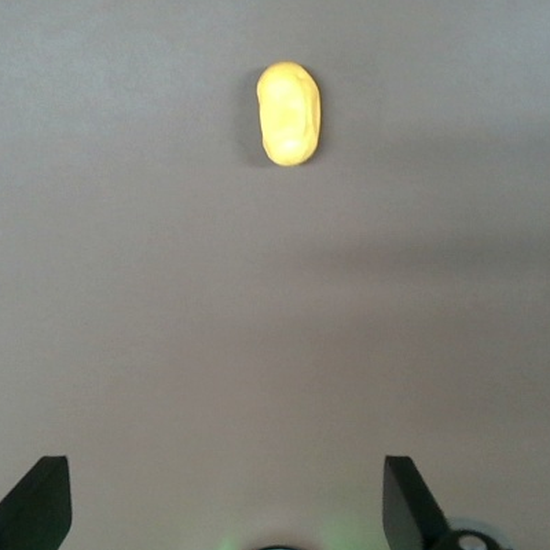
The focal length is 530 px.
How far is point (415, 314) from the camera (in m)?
0.587
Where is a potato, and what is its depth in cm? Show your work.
Pixel: (289, 114)
Opposite edges: (288, 62), (288, 165)
Apparent size = 165 − 62 = 103 px
Actual size ≈ 8.8 cm
Depth = focal length × actual size / apparent size = 530 × 8.8 / 103 = 45.3 cm
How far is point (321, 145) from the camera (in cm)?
53.3
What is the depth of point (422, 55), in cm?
50.2
